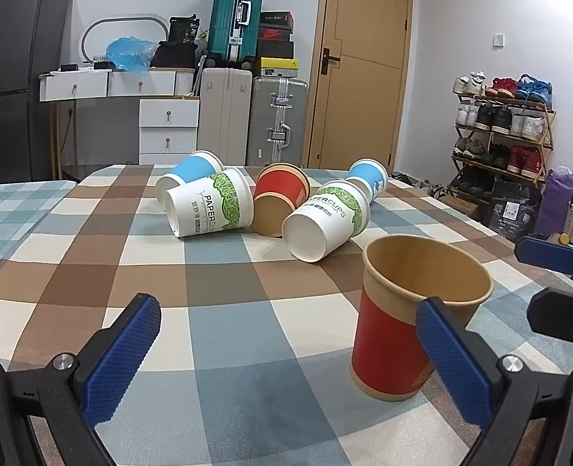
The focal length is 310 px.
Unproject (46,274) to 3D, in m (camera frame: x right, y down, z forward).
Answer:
(-0.249, 0.048, 0.245)

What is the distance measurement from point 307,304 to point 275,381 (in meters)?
0.09

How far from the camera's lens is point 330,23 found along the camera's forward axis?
7.276 feet

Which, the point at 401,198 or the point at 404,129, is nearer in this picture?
the point at 401,198

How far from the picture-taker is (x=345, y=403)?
0.17 m

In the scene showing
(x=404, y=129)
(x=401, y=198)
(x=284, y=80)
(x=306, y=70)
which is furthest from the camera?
(x=404, y=129)

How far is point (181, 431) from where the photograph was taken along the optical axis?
0.14m

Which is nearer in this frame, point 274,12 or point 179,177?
point 179,177

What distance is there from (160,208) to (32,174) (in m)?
2.00

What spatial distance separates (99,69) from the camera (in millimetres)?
1381

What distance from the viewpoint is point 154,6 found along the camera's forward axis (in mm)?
1699

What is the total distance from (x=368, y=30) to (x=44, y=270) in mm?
3037

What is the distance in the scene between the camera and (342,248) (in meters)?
0.36

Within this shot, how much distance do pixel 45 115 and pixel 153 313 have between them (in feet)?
7.77

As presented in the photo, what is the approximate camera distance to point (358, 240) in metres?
0.39

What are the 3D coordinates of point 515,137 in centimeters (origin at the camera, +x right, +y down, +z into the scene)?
(140.0, -55.2, 141.8)

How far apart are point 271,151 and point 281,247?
155.3 cm

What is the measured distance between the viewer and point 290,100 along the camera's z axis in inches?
68.29

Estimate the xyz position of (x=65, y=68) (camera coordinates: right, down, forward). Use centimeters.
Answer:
(-143.9, -102.8, 138.2)

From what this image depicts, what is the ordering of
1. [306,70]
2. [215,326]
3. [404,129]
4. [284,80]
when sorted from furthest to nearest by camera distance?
[404,129] → [306,70] → [284,80] → [215,326]

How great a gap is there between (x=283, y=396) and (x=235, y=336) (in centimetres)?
6.4

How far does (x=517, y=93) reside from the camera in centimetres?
134.6

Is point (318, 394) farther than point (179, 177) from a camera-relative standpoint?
No
